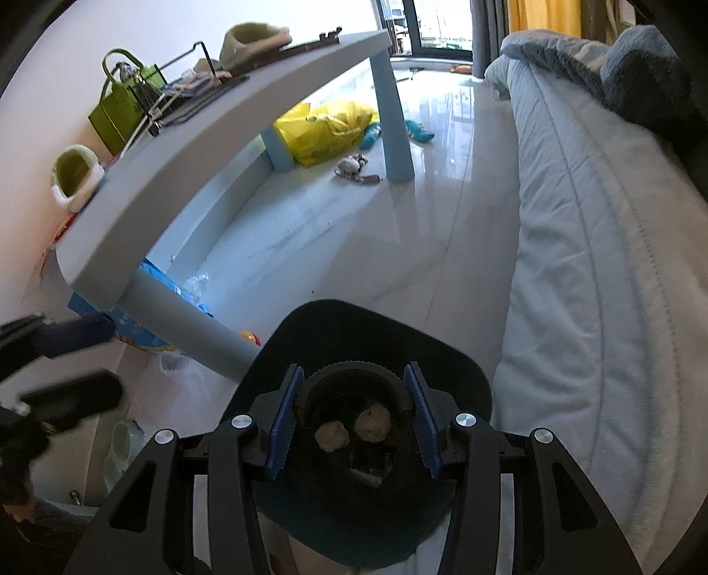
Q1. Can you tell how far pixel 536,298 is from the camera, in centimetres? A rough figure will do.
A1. 21 centimetres.

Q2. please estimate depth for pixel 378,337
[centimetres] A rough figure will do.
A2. 26 centimetres.

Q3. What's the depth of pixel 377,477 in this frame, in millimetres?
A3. 384 millimetres.

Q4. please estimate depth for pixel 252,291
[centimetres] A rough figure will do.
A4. 67 centimetres.

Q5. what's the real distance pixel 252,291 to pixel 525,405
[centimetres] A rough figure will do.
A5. 65 centimetres.

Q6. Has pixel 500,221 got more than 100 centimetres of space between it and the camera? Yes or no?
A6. No.

